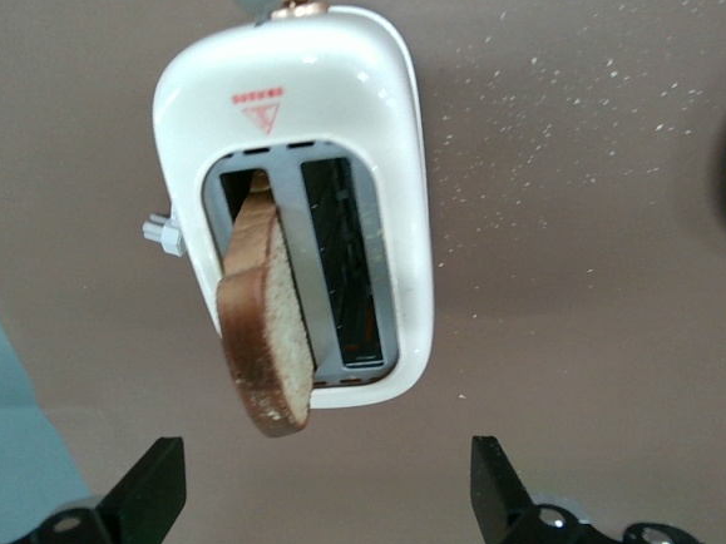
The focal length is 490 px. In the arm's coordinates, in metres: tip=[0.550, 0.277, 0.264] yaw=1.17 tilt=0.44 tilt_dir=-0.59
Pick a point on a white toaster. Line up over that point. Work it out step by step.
White toaster: pixel (301, 189)
Spot straight below the gripper: (359, 269)
Offset right in the picture ≈ -0.027 m
Offset up in the picture ≈ 0.048 m
Picture right, in the arm's axes = (cos(yaw), sin(yaw)) = (cos(1.17), sin(1.17)) = (0.390, 0.921)
Picture up, in the arm's axes = (-sin(yaw), cos(yaw)) = (-0.921, 0.390)
Move = offset right × picture right + offset up × picture up = -0.027 × (0.390, 0.921) + 0.048 × (-0.921, 0.390) = (-0.055, -0.006) m
New position = tip + move = (0.550, 0.277) + (-0.055, -0.006) = (0.495, 0.271) m
Length of the move = √((-0.055)² + (-0.006)²) = 0.055 m
Already lined up (within 0.02 m)? 0.055 ≥ 0.02, so no
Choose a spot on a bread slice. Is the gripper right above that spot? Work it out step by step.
Bread slice: pixel (263, 321)
Spot straight below the gripper: (359, 269)
Offset right in the picture ≈ -0.033 m
Offset up in the picture ≈ 0.016 m (measured in the arm's xy plane; from this camera angle, the point appears below the landing spot)
Picture right, in the arm's axes = (cos(yaw), sin(yaw)) = (cos(1.17), sin(1.17)) = (0.390, 0.921)
Picture up, in the arm's axes = (-sin(yaw), cos(yaw)) = (-0.921, 0.390)
Move = offset right × picture right + offset up × picture up = -0.033 × (0.390, 0.921) + 0.016 × (-0.921, 0.390) = (-0.028, -0.024) m
New position = tip + move = (0.550, 0.277) + (-0.028, -0.024) = (0.522, 0.253) m
Length of the move = √((-0.028)² + (-0.024)²) = 0.037 m
Lined up (within 0.02 m)? 0.037 ≥ 0.02, so no
